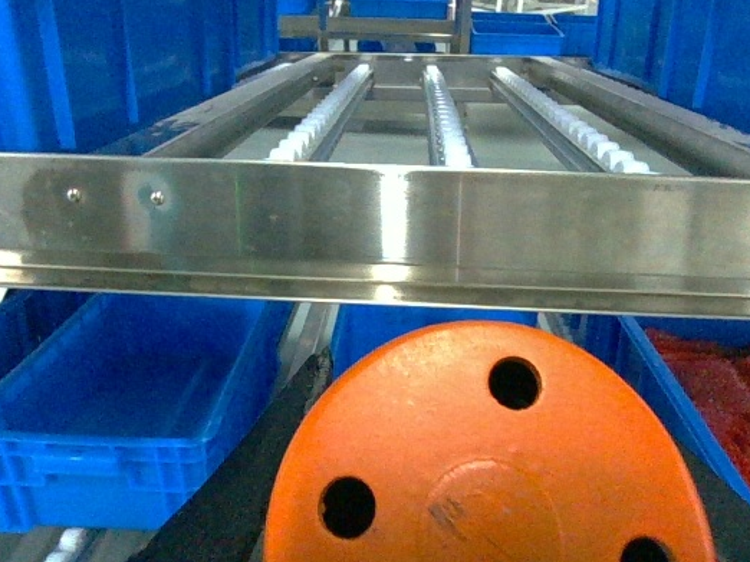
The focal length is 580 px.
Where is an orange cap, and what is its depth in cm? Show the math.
Pixel: (489, 450)
Edges: (289, 446), (676, 446)
Span in pixels = 676 - 289 = 387 px
Real span ~ 4.3 cm
Depth = focal length * real span / span in pixels = 580 * 4.3 / 387 = 6.4 cm
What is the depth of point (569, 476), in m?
0.061
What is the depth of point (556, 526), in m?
0.060
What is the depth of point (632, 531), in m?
0.060
